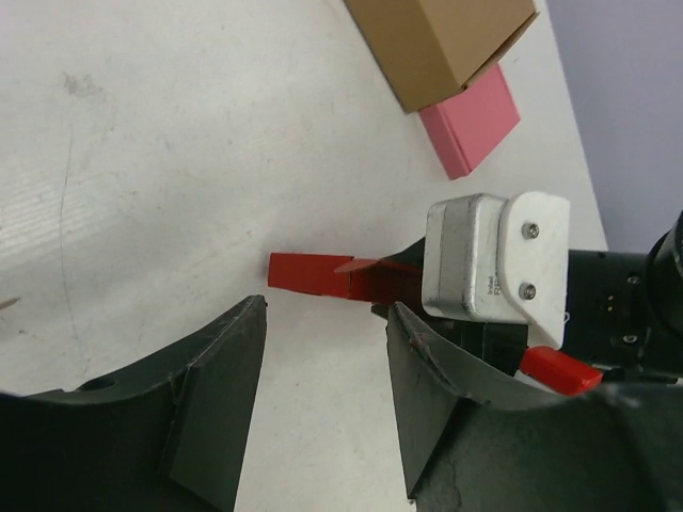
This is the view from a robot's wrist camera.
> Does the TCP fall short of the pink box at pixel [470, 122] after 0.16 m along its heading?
yes
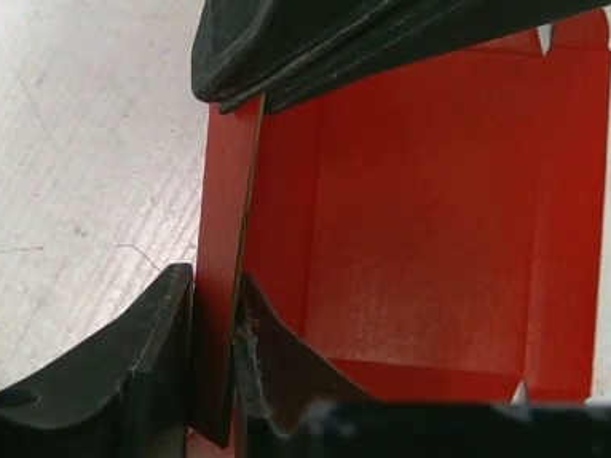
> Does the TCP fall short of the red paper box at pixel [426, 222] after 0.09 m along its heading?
no
